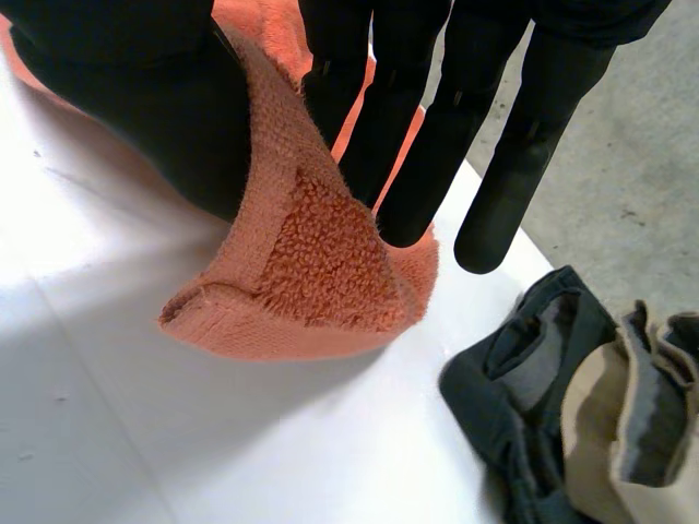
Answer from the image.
**Question:** What's farther from the viewpoint: pixel (615, 189) or pixel (658, 421)?
**Answer:** Pixel (615, 189) is further.

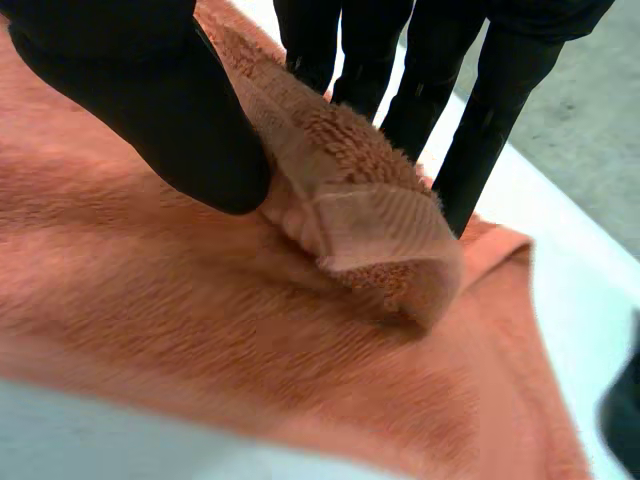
**Question:** What's farther from the viewpoint: pixel (605, 341) or pixel (623, 109)?
**Answer:** Pixel (623, 109) is further.

